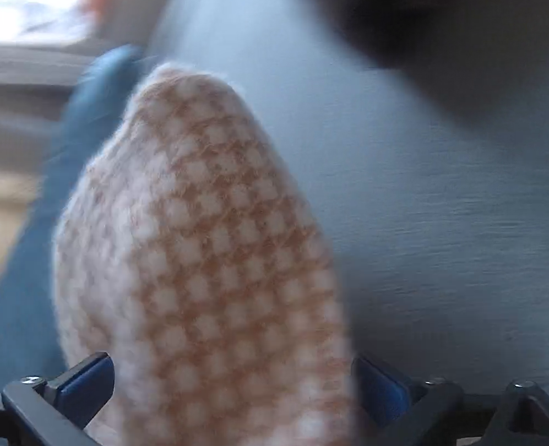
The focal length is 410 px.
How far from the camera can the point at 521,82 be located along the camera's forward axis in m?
0.128

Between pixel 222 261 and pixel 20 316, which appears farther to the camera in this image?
pixel 20 316

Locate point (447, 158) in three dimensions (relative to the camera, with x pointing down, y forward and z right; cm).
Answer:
(-2.8, 15.8, 7.1)

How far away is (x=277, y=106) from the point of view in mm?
289

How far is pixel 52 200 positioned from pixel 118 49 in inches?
14.74

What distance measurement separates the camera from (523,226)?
0.406 feet

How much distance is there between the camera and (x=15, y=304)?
0.598 metres

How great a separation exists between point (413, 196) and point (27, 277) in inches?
26.03

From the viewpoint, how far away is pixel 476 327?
0.133 metres

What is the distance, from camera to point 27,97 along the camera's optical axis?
4.114 feet

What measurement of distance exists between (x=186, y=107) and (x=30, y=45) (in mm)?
1561

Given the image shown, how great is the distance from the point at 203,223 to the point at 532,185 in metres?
0.112

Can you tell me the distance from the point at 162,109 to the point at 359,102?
4.70 inches

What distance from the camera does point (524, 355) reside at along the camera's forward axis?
11.2cm

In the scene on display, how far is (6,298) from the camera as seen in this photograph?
62.2cm

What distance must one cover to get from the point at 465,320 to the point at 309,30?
0.214 m

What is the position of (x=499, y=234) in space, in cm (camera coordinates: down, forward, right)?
(0.2, 13.2, 8.1)

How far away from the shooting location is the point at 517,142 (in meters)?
0.130

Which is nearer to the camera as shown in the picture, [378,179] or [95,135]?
[378,179]

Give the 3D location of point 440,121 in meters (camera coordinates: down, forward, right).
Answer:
(-0.044, 0.163, 0.071)

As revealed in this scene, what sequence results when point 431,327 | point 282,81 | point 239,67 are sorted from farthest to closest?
1. point 239,67
2. point 282,81
3. point 431,327

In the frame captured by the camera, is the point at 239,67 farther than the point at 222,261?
Yes

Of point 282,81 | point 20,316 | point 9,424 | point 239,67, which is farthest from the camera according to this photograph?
point 20,316
